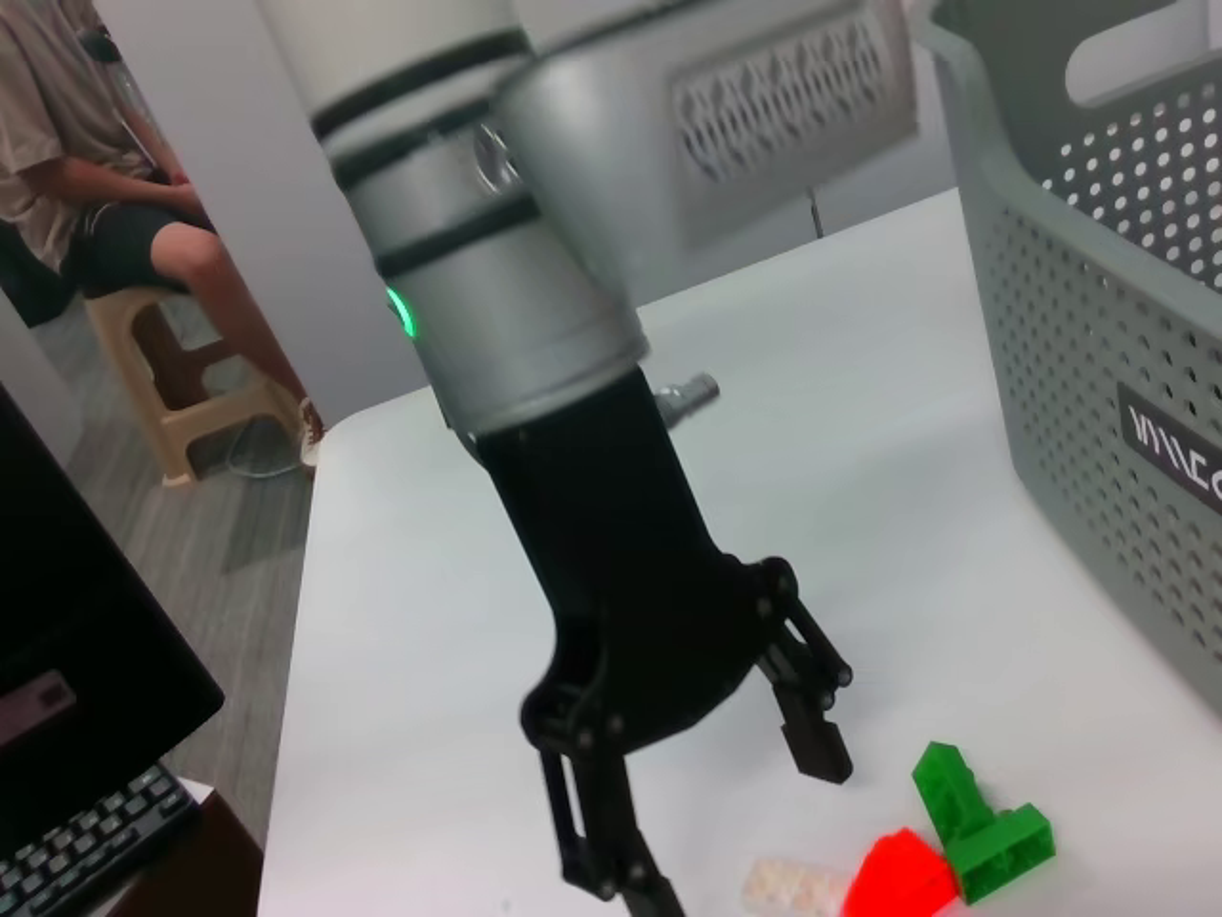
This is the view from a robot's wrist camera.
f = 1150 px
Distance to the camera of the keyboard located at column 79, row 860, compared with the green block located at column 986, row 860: farther.
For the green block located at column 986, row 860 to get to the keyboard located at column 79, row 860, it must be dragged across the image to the left.
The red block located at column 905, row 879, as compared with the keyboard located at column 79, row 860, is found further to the right in the image.
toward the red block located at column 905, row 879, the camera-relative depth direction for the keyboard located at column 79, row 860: closer
